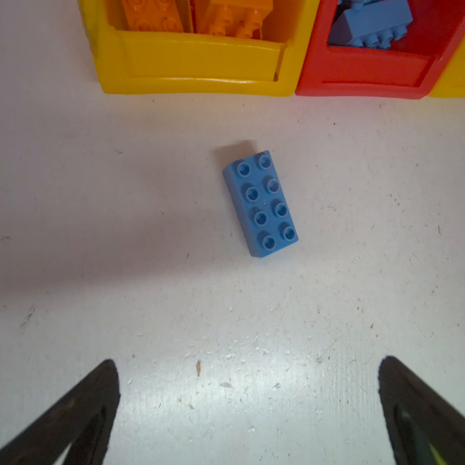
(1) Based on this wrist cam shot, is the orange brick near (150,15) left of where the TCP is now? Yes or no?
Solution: Yes.
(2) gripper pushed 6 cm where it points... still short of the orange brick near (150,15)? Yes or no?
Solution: Yes.
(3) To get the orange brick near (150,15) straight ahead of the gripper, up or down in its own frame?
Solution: up
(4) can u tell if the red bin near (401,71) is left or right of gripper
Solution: right
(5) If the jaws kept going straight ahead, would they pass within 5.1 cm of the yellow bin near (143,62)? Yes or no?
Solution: No.
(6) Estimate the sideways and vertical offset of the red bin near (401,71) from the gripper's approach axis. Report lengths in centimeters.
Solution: right: 11.7, up: 9.8
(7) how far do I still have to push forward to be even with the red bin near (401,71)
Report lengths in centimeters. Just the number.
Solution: 15.9
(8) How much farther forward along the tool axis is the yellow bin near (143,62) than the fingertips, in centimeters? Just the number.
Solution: 10.5
